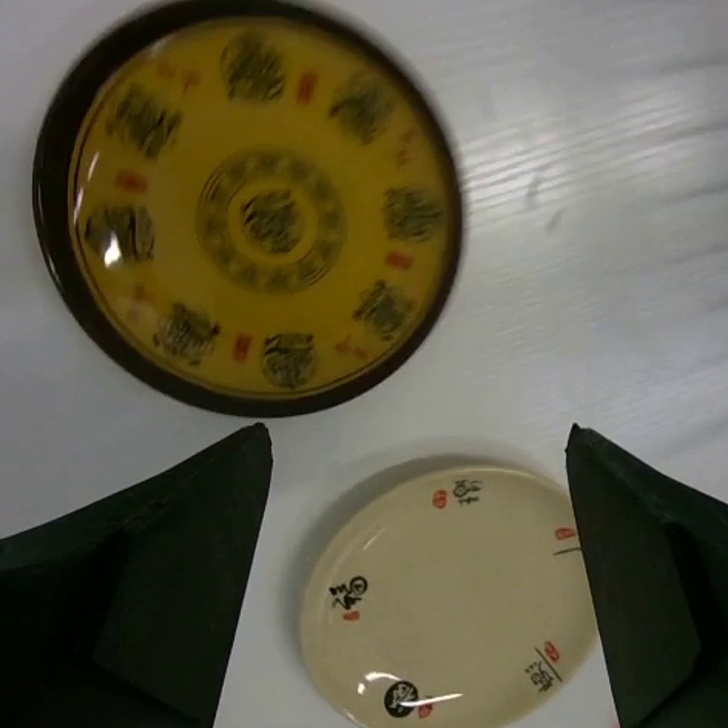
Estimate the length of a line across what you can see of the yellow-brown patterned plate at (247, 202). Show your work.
True size ≈ 15.5 cm
Edge pixels: (34, 206), (460, 206)
Size in pixels = 460 − 34 = 426 px
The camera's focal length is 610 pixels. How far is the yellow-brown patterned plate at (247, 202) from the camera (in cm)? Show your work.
Depth = focal length × true size ÷ size in pixels = 610 × 15.5 ÷ 426 = 22.2 cm
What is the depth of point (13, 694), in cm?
6.4
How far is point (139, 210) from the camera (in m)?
0.220
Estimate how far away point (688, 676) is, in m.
0.077
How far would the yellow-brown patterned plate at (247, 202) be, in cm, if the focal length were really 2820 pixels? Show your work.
Depth = focal length × true size ÷ size in pixels = 2820 × 15.5 ÷ 426 = 102.6 cm
